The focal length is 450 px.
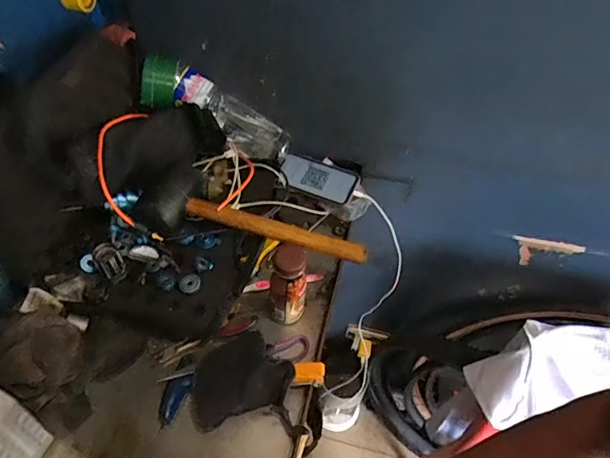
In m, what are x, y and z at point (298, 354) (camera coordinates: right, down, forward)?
(-0.008, 0.177, 0.634)

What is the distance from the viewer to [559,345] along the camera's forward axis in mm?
726

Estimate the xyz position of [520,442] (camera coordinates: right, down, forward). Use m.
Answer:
(0.194, 0.192, 0.406)

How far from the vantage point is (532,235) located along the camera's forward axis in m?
0.882

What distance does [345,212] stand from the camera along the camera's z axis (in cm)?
78.6

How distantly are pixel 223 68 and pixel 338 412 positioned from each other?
1.051m

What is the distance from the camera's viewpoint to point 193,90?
730 millimetres

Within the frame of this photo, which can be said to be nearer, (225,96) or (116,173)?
(116,173)

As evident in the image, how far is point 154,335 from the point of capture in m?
0.627

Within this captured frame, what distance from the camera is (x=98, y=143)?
24.72 inches

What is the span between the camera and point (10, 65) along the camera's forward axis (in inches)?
20.38

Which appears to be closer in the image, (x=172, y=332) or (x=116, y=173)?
(x=172, y=332)

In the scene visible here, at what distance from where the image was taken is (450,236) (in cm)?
94.8

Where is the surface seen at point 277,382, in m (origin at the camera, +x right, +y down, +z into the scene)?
(-0.034, 0.191, 0.559)

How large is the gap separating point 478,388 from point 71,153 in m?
0.746

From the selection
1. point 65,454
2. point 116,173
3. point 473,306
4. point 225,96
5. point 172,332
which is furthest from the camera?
point 473,306

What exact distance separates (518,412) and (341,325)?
54.0 cm

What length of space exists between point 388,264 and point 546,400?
43.5cm

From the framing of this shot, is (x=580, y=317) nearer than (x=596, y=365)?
No

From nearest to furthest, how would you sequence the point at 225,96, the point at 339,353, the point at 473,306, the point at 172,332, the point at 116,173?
the point at 172,332 → the point at 116,173 → the point at 225,96 → the point at 473,306 → the point at 339,353

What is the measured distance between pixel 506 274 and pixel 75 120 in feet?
2.860

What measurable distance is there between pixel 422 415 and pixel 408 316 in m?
0.316

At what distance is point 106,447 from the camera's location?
21.32 inches
